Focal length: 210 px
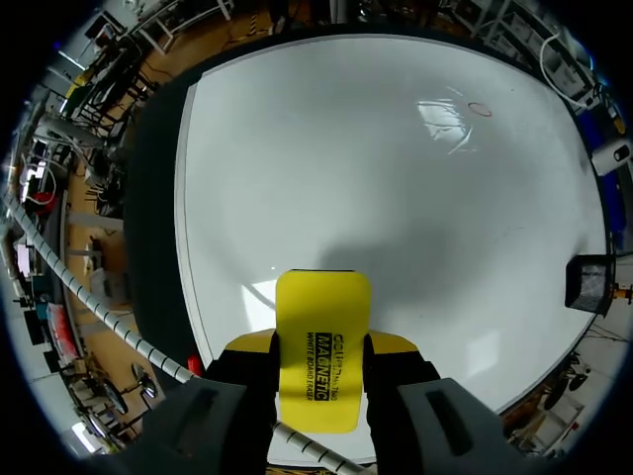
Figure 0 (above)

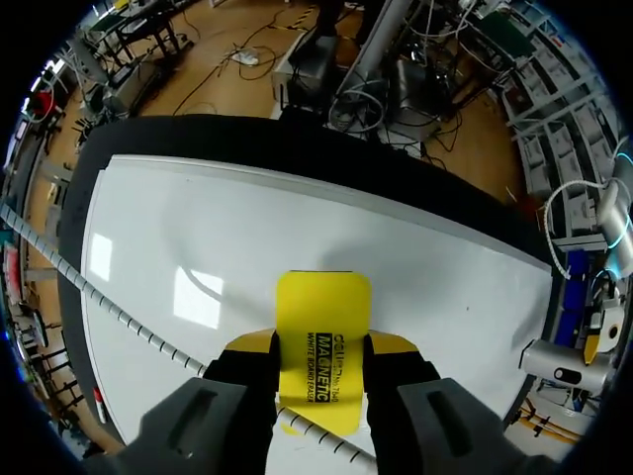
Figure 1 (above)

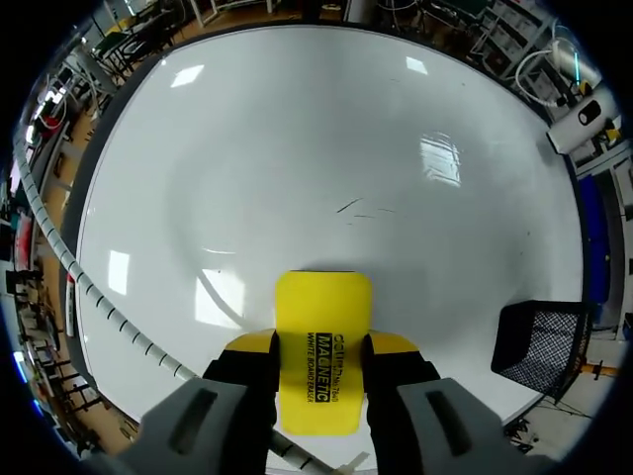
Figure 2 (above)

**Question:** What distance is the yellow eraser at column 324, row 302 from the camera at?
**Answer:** 9.5 cm

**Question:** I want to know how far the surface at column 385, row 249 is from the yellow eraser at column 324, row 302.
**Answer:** 6.9 cm

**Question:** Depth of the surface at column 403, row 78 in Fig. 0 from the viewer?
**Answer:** 17.6 cm

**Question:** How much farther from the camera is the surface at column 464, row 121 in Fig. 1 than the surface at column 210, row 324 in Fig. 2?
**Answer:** 102.9 cm

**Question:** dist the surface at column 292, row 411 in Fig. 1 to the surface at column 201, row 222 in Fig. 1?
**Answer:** 17.0 cm

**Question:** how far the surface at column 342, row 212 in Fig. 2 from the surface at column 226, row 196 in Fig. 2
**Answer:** 8.8 cm

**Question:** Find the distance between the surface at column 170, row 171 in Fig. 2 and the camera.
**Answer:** 14.7 cm

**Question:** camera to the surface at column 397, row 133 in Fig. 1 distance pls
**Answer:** 95.4 cm

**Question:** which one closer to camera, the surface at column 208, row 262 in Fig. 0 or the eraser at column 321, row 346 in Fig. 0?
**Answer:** the eraser at column 321, row 346 in Fig. 0

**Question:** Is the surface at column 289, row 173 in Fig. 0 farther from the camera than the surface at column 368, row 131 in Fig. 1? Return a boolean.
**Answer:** false

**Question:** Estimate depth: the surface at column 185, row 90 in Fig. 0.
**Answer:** 20.4 cm

